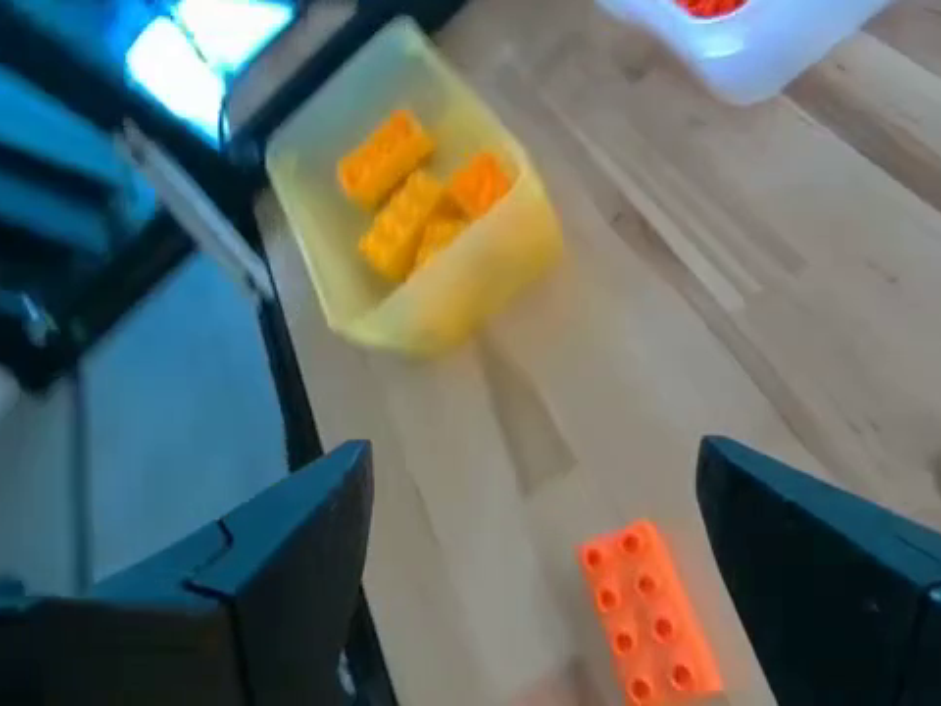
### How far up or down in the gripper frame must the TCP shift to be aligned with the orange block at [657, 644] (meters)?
Move the gripper 0.122 m down.

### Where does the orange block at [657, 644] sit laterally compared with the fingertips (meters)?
Just about 0.054 m to the right.

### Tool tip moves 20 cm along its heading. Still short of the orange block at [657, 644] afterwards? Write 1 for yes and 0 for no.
0

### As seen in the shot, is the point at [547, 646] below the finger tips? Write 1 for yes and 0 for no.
1.

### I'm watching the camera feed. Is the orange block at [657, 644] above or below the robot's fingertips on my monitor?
In the picture, the orange block at [657, 644] is below the robot's fingertips.

